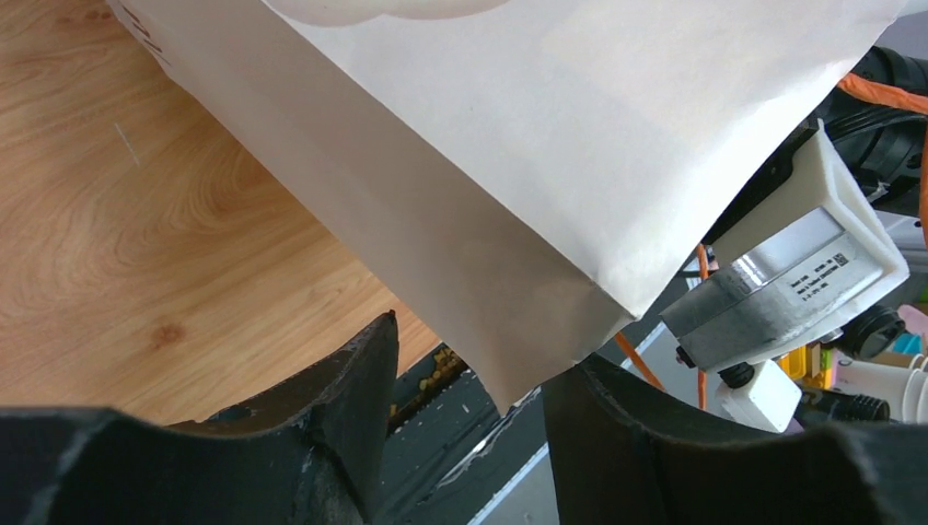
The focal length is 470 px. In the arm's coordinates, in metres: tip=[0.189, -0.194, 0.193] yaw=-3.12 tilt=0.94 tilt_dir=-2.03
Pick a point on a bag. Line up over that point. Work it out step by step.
Bag: pixel (520, 142)
Going straight down, the gripper lands at: (313, 270)
Gap right in the image ≈ -0.020 m (measured in the arm's xy plane; from this camera angle, the point appears right of the landing spot)
Gap up in the image ≈ 0.047 m
Image right, in the arm's axes = (cos(yaw), sin(yaw)) = (cos(-3.12), sin(-3.12)) = (-1.000, -0.022)
Image up, in the arm's axes = (-sin(yaw), cos(yaw)) = (0.022, -1.000)
Move = gap right · image right + gap up · image up = -0.020 · (-1.000, -0.022) + 0.047 · (0.022, -1.000) = (0.021, -0.047) m
New position = tip + move = (0.189, -0.194) + (0.021, -0.047) = (0.210, -0.241) m
Length of the move = √(0.021² + (-0.047)²) = 0.051 m
Lined up already (within 0.02 m)? 0.051 ≥ 0.02, so no
